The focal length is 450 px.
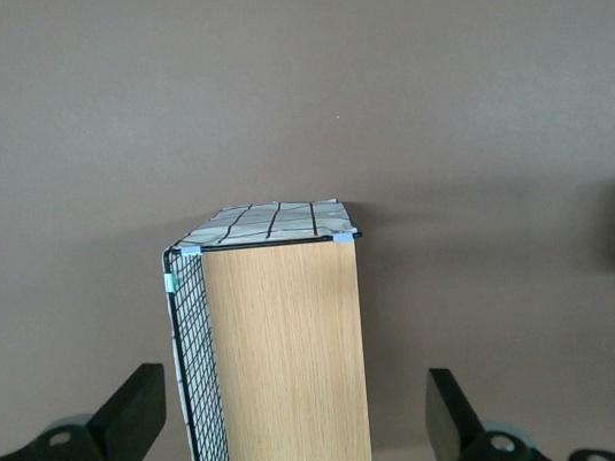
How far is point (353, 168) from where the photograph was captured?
0.56m

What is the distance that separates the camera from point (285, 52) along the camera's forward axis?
0.54 m

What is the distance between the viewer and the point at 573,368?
0.60 metres

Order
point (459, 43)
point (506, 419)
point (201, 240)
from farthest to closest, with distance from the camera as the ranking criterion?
point (506, 419)
point (459, 43)
point (201, 240)

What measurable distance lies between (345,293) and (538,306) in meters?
0.34

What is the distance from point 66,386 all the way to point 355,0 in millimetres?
621

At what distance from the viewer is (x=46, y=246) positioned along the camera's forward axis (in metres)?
0.58

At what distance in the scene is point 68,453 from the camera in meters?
0.10

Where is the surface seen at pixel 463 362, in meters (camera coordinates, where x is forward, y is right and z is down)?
(0.611, 0.217, 0.183)

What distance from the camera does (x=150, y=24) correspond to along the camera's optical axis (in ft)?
1.76

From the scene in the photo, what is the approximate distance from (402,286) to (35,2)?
0.57 meters

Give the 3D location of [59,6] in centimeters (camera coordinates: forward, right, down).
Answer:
(53.7, -29.5, -26.7)

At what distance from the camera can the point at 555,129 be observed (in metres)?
0.56

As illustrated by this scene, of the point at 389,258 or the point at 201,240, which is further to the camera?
the point at 389,258

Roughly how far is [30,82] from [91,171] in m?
0.13

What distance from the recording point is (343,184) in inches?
22.38

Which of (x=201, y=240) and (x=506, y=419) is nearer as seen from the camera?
(x=201, y=240)

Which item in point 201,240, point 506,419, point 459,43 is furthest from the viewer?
point 506,419

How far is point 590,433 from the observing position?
24.54 inches

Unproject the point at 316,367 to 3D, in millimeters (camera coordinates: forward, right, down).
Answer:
(412, 9, 126)

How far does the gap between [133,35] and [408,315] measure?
1.619ft

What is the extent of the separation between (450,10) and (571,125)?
0.21 metres
